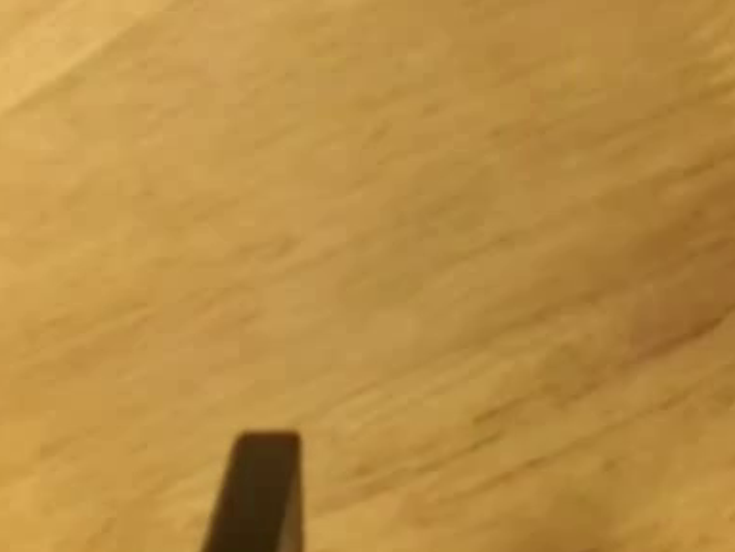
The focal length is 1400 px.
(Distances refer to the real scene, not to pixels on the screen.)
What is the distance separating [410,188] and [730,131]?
0.045 metres

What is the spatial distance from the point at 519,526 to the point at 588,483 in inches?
0.44

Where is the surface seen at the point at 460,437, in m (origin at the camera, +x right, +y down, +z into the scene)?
(0.013, 0.023, 0.195)

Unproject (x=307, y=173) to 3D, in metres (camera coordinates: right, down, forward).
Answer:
(-0.009, -0.015, 0.206)

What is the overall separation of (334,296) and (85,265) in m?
0.040

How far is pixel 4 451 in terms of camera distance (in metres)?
0.215

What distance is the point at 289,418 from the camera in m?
0.203

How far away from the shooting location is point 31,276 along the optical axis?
0.217m

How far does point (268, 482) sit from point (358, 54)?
0.273ft

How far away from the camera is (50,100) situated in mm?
219

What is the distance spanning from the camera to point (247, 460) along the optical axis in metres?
0.147

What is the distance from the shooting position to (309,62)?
0.681ft

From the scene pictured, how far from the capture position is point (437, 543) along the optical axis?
194 mm

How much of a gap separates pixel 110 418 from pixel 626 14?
0.095 m

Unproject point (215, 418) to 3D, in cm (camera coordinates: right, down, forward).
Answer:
(-2.2, 2.1, 20.6)

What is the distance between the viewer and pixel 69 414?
21.3 centimetres

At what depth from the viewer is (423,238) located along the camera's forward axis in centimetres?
19.9
